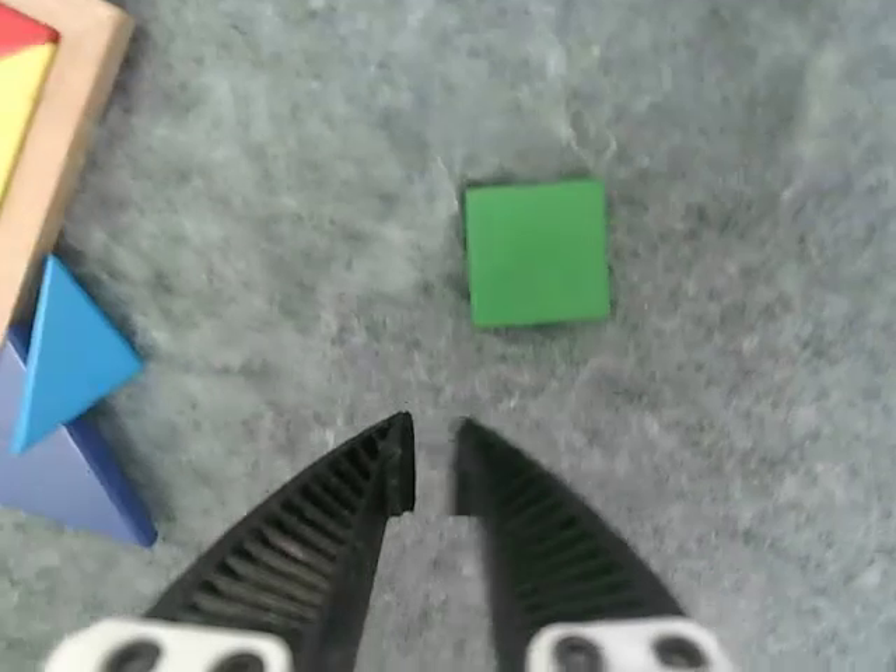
Any idea how wide the green square near <538, 251> is (centimeters)? Return JSON. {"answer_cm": 3.7}
How much distance separates the camera from the green square near <538, 251> (centimeters)? Return JSON. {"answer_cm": 16.3}
